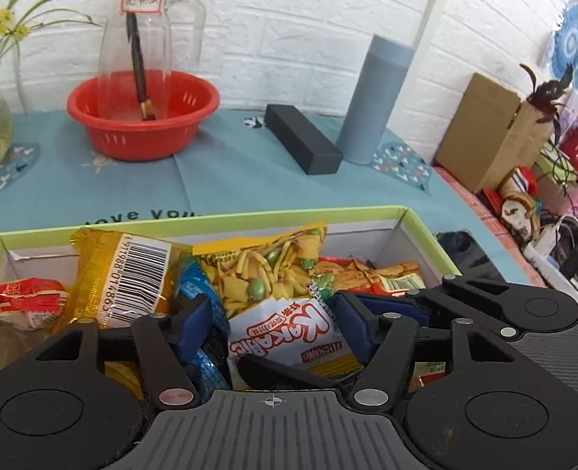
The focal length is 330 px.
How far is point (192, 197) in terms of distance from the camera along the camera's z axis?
12.75 inches

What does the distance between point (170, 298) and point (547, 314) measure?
0.17 metres

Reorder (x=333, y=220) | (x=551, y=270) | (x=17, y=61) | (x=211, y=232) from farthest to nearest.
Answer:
(x=551, y=270), (x=17, y=61), (x=333, y=220), (x=211, y=232)

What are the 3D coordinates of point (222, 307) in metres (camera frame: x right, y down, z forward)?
(-0.029, 0.032, 0.140)

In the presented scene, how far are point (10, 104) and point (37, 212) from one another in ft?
0.84

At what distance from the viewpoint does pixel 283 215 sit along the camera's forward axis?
8.04 inches

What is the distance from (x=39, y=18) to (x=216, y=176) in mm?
345

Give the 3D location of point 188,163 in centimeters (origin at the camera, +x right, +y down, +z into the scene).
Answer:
(-11.6, -8.3, 36.4)

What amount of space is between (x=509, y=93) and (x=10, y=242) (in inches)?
32.58

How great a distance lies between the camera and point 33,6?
20.4cm

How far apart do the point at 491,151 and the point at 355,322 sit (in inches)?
27.70

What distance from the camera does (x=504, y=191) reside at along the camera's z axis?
0.69 metres

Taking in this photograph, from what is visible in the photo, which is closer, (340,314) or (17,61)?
(340,314)

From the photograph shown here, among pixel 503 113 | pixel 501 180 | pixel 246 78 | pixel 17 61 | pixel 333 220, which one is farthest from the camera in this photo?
pixel 501 180

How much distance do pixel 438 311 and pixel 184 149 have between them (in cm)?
33.9

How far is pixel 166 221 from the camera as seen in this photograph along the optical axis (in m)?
0.17

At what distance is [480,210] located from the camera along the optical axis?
64.5 cm

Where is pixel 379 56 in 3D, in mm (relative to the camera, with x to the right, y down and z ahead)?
(117, -226, 367)

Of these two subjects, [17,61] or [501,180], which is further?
[501,180]

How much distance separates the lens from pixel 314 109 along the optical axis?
56.8 centimetres

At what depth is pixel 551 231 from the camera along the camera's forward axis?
550 mm

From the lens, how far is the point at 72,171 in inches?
12.10

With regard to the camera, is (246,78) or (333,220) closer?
(333,220)
